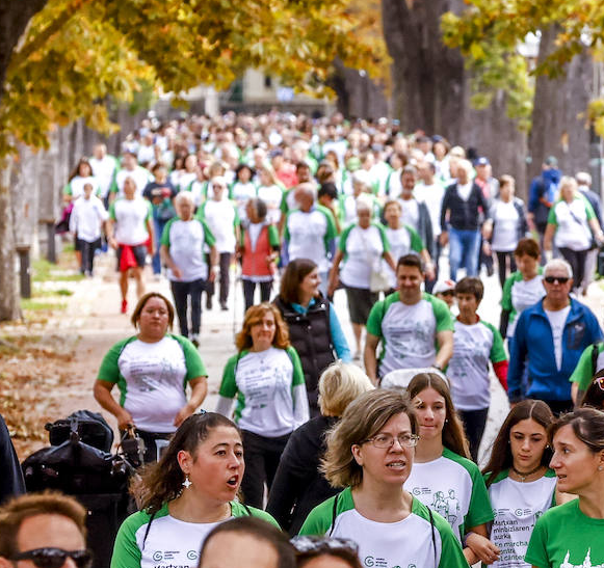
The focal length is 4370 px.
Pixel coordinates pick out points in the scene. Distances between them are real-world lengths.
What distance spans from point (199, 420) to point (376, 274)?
3303 centimetres

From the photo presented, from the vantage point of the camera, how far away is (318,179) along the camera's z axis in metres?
61.6

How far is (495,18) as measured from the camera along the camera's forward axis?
50.8m

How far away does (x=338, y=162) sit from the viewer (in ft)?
244

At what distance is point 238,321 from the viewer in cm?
6477

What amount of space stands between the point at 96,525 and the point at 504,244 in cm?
4141

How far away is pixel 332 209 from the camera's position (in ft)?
179

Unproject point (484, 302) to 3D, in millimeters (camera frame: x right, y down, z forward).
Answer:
(2882, 295, 68767)

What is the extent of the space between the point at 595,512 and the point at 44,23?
49.1m

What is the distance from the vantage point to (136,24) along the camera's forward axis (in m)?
56.5

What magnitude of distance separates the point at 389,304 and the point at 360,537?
1409 centimetres

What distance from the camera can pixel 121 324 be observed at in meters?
68.2

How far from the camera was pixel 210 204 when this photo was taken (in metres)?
60.6

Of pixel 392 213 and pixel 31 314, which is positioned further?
pixel 31 314

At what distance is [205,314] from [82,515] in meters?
59.3

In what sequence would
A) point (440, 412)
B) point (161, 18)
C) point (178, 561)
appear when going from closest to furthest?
point (178, 561)
point (440, 412)
point (161, 18)

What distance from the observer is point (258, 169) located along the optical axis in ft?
260

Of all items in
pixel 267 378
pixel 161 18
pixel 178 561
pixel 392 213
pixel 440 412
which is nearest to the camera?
pixel 178 561

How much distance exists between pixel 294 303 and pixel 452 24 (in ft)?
103

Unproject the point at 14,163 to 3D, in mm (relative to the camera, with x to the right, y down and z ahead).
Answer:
(-4811, -2013, 73055)

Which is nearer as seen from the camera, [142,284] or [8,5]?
[8,5]

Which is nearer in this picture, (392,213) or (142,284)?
(392,213)

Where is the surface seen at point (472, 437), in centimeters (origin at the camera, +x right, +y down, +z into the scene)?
(110, 100, 2824)
